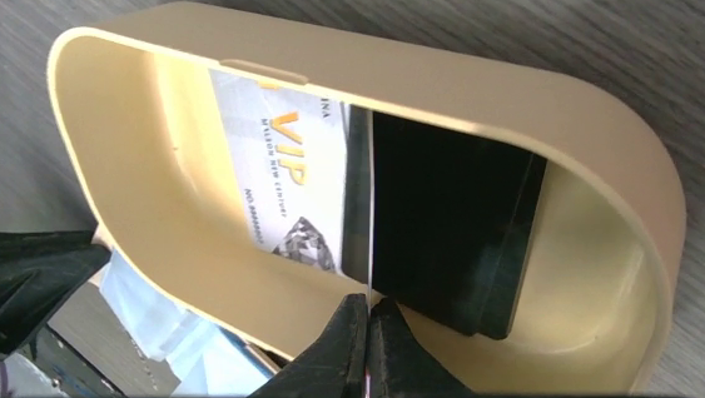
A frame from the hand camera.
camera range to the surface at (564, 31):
124 mm.
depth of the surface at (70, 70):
174 mm.
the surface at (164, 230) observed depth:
218 mm.
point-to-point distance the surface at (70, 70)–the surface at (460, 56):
120 mm.
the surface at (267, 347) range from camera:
187 mm.
